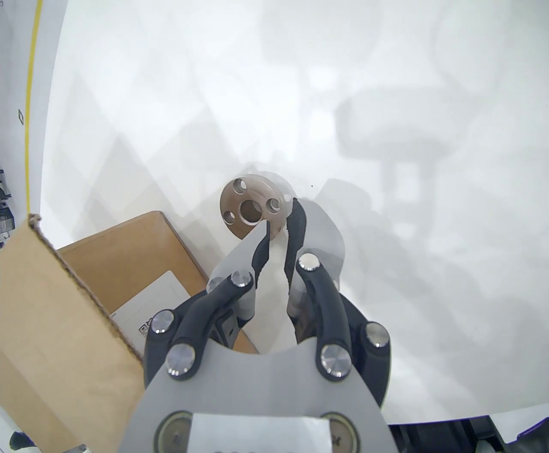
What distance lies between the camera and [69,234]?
15.42 inches

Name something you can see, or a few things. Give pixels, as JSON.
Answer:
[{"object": "flange", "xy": [257, 193]}]

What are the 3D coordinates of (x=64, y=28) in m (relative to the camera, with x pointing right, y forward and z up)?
(-0.223, 0.200, 0.213)

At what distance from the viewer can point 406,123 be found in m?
0.115

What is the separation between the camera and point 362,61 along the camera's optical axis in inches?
4.45

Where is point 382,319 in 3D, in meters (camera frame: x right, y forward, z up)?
(0.100, 0.168, -0.086)

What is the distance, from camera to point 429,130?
0.112 m

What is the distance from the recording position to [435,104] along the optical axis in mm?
107

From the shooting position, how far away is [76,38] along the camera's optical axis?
19.7 cm

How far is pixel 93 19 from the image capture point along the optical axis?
0.586ft

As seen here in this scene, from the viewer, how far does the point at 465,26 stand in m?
0.087
